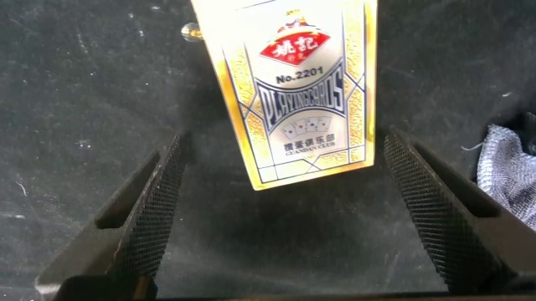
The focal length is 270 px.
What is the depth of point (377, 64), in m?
0.122
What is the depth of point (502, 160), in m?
0.146
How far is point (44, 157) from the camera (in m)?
0.129
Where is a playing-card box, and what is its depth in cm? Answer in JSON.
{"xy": [292, 84], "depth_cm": 10.2}
